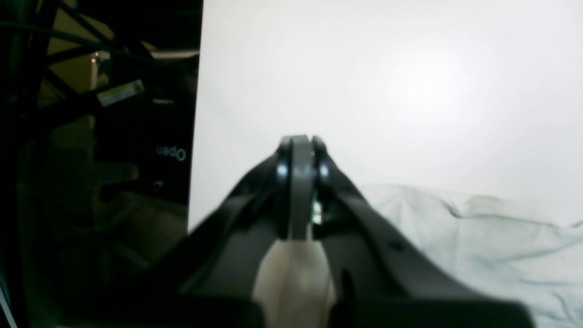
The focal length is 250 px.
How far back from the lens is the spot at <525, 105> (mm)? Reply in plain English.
Around 157 mm.
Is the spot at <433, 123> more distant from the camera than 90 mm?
Yes
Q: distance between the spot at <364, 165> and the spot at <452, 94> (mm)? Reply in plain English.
My estimate is 79 mm.
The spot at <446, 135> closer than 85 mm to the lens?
No
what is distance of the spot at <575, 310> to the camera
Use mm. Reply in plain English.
Maybe 152 mm.
